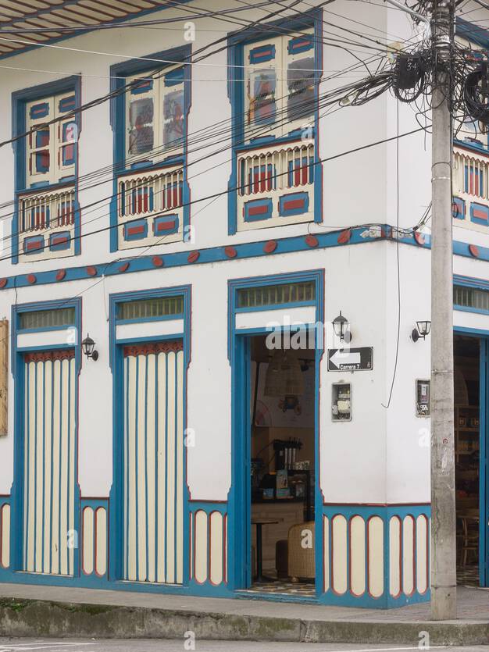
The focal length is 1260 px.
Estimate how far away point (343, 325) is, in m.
14.398
